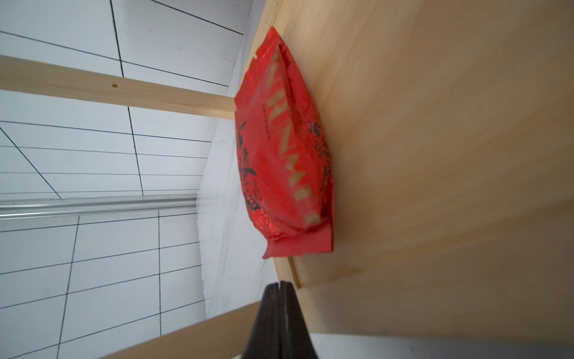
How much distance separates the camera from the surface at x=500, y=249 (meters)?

0.044

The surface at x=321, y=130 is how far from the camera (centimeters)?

9.1

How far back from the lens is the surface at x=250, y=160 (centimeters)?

10.6

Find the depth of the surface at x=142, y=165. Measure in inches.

17.2

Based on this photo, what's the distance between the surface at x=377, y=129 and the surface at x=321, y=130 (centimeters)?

2.6

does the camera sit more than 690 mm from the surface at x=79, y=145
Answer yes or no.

No

